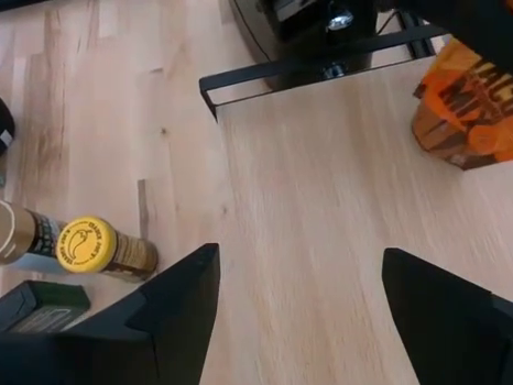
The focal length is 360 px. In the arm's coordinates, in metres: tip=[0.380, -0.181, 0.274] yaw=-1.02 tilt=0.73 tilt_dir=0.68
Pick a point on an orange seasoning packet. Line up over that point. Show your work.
Orange seasoning packet: pixel (495, 98)
Spot straight below the gripper: (309, 301)
Offset right in the image ~ 0.094 m
Offset up in the image ~ 0.086 m
Image right, in the arm's axes = (cos(yaw), sin(yaw)) = (cos(-1.02), sin(-1.02)) = (0.523, -0.852)
Image up, in the arm's axes = (-sin(yaw), cos(yaw)) = (0.852, 0.523)
Move = offset right * image right + offset up * image up = 0.094 * (0.523, -0.852) + 0.086 * (0.852, 0.523) = (0.122, -0.035) m
Goal = tip + move = (0.380, -0.181) + (0.122, -0.035) = (0.502, -0.216) m
Distance to move = sqrt(0.122**2 + (-0.035)**2) = 0.127 m
Already lined up (within 0.02 m)? 0.127 >= 0.02, so no
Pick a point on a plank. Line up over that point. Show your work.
Plank: pixel (357, 220)
Spot straight below the gripper: (309, 301)
Offset right in the image ~ 0.034 m
Offset up in the image ~ 0.052 m
Image right, in the arm's axes = (cos(yaw), sin(yaw)) = (cos(-1.02), sin(-1.02)) = (0.523, -0.852)
Image up, in the arm's axes = (-sin(yaw), cos(yaw)) = (0.852, 0.523)
Move = offset right * image right + offset up * image up = 0.034 * (0.523, -0.852) + 0.052 * (0.852, 0.523) = (0.062, -0.002) m
Goal = tip + move = (0.380, -0.181) + (0.062, -0.002) = (0.442, -0.183) m
Distance to move = sqrt(0.062**2 + (-0.002)**2) = 0.062 m
Already lined up (within 0.02 m)? 0.062 >= 0.02, so no
